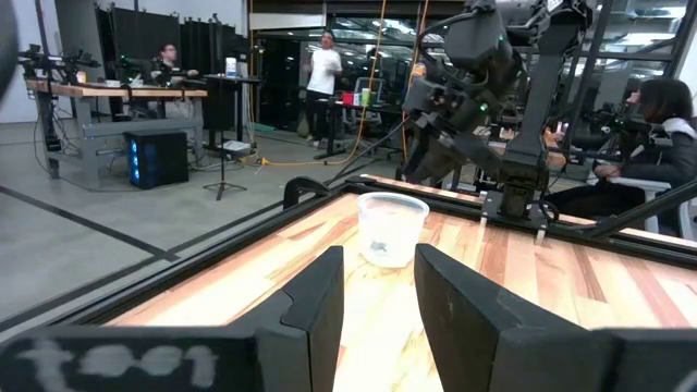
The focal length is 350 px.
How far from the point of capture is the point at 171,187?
313.0cm

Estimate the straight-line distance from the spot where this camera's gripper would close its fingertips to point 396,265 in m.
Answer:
0.41

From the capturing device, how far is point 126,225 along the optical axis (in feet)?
7.73

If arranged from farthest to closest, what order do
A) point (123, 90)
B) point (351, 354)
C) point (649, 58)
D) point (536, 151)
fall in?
point (649, 58) → point (123, 90) → point (536, 151) → point (351, 354)

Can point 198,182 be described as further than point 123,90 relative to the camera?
Yes

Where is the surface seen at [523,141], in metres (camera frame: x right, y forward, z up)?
(0.321, 0.655, 0.108)

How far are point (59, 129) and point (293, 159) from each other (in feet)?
7.40

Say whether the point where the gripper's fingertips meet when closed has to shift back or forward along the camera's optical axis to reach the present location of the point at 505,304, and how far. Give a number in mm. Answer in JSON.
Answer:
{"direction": "back", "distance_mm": 41}

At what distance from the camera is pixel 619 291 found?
1.654 feet

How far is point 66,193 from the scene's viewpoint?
2.80 metres

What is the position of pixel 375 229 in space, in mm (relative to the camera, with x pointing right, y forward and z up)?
(34, 495, -42)

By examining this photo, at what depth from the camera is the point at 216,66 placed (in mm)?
3440

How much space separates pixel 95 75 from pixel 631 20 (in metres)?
4.63

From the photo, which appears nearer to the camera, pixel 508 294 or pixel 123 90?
pixel 508 294

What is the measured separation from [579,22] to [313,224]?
559 millimetres

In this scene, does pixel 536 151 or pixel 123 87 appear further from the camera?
pixel 123 87

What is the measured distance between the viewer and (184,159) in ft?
10.49

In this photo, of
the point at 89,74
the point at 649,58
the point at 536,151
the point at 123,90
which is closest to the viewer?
the point at 536,151

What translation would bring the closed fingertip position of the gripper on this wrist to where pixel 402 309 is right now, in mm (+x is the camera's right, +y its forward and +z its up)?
(50, 307, -112)

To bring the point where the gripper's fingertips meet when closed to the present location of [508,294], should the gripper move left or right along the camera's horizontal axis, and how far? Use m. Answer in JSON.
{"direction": "right", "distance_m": 0.022}

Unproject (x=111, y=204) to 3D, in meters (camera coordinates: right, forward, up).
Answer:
(-1.845, 2.693, -0.039)

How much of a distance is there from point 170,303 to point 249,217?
2362 millimetres

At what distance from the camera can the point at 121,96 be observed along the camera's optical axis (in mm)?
2442

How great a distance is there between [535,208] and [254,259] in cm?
56.2

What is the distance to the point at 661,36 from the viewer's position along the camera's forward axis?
124.36 inches

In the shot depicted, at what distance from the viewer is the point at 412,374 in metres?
0.33

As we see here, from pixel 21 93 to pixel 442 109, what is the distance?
16.433 feet
